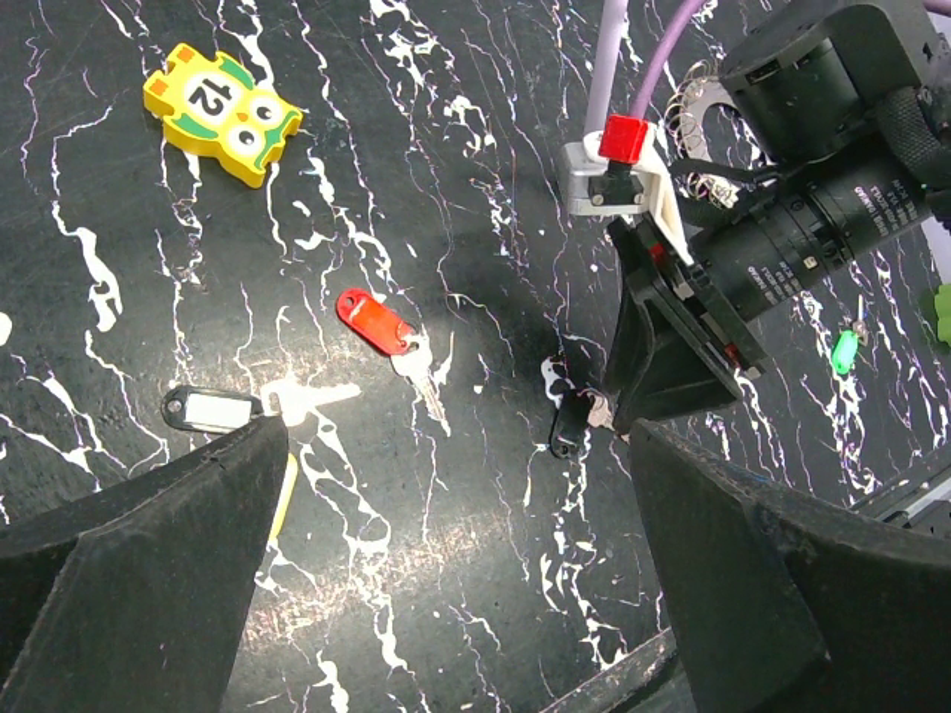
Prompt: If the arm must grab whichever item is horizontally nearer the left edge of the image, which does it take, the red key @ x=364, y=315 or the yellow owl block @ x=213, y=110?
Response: The yellow owl block.

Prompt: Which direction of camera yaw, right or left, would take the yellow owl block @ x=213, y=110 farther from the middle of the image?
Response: Right.

